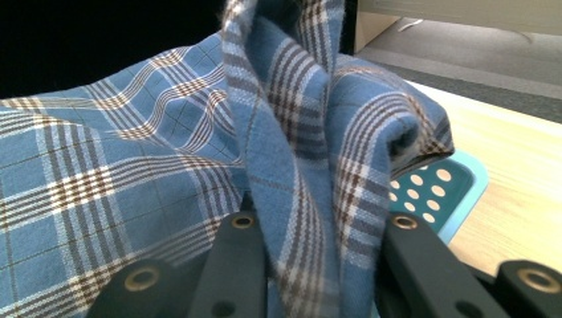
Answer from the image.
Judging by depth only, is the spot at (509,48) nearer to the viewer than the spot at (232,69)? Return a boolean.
false
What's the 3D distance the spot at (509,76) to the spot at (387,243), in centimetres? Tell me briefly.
About 162.4cm apart.
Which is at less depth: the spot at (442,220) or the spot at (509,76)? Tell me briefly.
The spot at (442,220) is nearer the lens.
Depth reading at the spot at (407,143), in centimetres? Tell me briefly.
Its depth is about 7.4cm.
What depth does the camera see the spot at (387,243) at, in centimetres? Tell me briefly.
6.8cm, roughly.
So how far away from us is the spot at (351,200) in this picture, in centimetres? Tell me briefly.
7.0cm or so.
